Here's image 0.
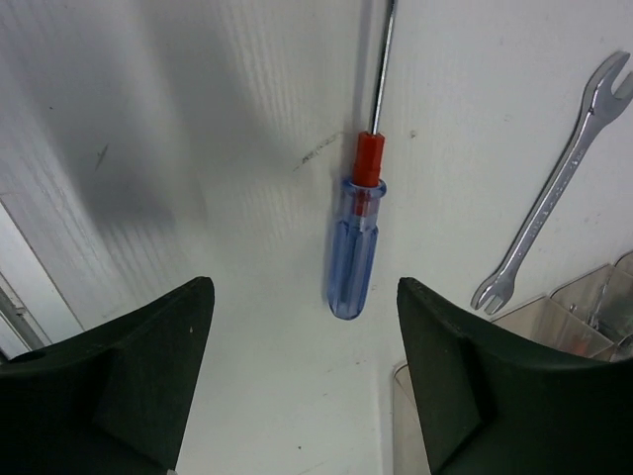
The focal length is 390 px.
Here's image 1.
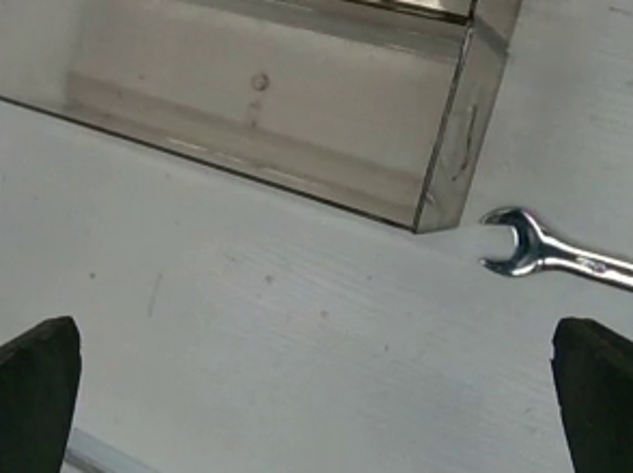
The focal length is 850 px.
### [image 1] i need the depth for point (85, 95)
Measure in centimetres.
43.7 cm.

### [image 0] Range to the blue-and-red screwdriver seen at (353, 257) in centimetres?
19.3 cm.

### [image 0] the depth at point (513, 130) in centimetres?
21.1 cm.

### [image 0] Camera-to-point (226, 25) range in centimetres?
13.3 cm.

